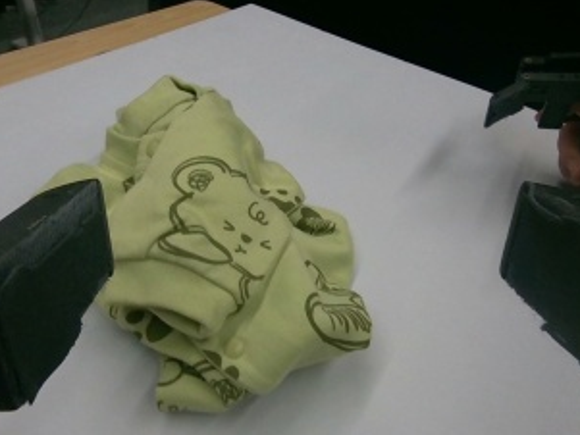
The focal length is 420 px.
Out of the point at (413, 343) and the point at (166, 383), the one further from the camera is the point at (413, 343).
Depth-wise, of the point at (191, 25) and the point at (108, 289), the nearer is the point at (108, 289).
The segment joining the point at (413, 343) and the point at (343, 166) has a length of 17.4 cm.
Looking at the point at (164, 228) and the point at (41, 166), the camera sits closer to the point at (164, 228).
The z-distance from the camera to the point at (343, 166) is 37.7 cm.
